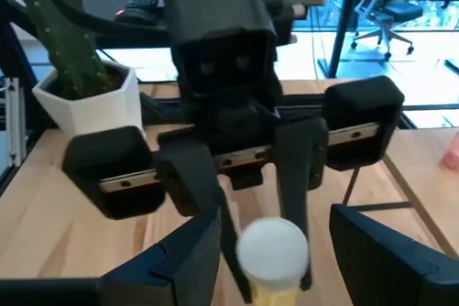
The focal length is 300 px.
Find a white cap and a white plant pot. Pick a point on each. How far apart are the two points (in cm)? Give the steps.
White cap: pixel (271, 246), depth: about 11.0 cm
White plant pot: pixel (106, 111), depth: about 43.6 cm
Offset in the image plane: about 24.8 cm
Depth offset = 43.6 - 11.0 = 32.6 cm
Total distance = sqrt(offset in the image plane^2 + depth offset^2) = sqrt(24.8^2 + 32.6^2) = 41.0 cm
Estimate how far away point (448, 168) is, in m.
0.315
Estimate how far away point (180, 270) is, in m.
0.062
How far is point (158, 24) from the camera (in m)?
0.853
